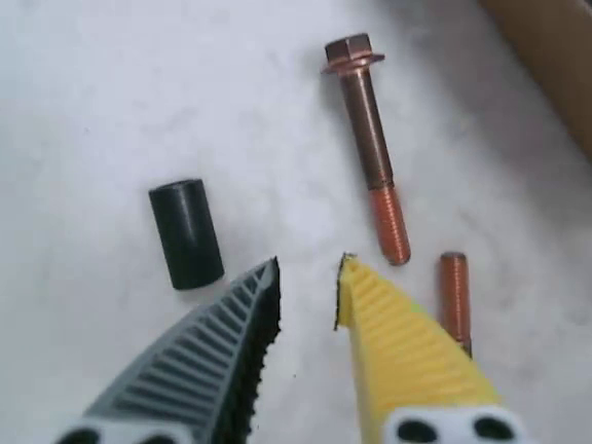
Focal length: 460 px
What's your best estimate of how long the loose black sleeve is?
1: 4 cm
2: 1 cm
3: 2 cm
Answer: 1
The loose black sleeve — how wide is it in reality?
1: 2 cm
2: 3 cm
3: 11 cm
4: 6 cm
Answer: 1
